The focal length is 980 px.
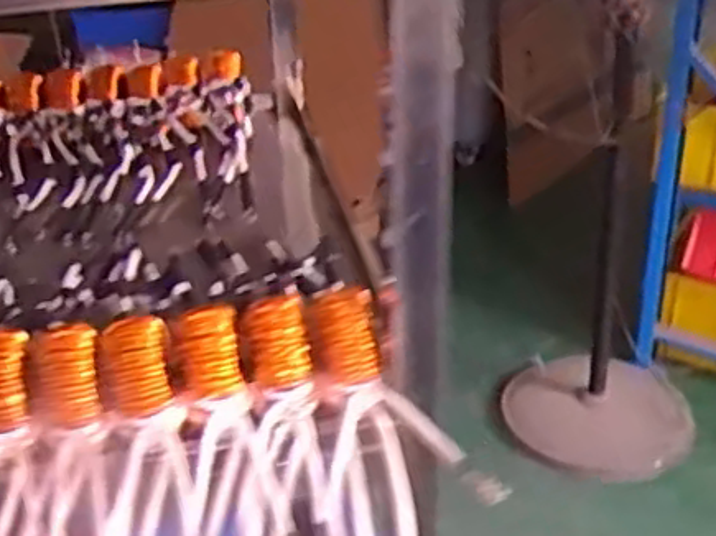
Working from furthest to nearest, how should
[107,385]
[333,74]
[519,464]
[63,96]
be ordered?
1. [519,464]
2. [333,74]
3. [63,96]
4. [107,385]

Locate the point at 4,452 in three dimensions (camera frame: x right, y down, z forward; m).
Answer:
(-0.255, 0.133, 0.698)

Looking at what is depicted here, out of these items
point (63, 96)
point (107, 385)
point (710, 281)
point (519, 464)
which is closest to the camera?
point (107, 385)

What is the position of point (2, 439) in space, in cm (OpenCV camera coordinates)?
(-25.7, 12.4, 70.0)

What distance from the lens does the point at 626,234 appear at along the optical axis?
237.9cm

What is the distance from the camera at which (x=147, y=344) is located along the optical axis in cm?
71.5

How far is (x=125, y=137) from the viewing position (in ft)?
4.032

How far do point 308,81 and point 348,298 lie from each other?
0.718 meters

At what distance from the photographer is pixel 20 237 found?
1078 millimetres

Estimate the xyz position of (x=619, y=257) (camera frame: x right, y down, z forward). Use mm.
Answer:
(630, -26, 2401)

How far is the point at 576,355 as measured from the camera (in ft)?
7.732

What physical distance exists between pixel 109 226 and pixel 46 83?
0.976ft

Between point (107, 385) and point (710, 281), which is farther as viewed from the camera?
point (710, 281)

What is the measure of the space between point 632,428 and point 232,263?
1406 millimetres

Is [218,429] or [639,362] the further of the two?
[639,362]

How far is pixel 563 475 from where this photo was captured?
210.1 centimetres

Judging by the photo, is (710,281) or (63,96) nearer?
(63,96)

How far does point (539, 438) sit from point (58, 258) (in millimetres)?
1381

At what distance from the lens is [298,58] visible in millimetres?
1354

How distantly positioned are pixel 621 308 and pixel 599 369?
21.7 centimetres

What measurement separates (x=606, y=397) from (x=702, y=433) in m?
0.216

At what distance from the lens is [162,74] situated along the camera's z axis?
1306 mm

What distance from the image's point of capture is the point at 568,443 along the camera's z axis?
2.151 meters
